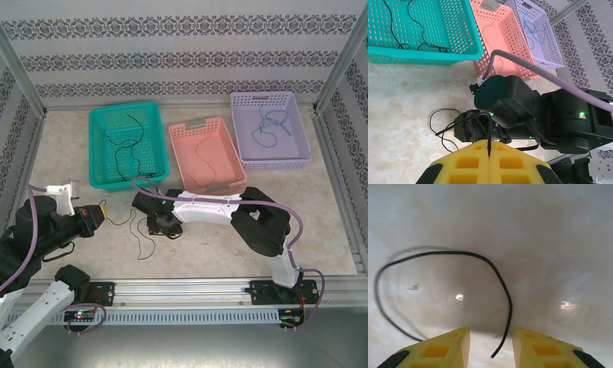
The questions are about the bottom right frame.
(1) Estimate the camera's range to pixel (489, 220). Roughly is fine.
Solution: Roughly 77 millimeters
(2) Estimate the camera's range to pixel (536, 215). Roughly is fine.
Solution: Roughly 73 millimeters
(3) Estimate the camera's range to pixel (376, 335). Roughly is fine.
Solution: Roughly 120 millimeters
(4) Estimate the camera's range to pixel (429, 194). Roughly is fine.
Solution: Roughly 78 millimeters
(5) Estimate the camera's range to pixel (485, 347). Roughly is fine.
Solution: Roughly 104 millimeters
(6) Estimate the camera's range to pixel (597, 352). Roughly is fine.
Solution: Roughly 90 millimeters
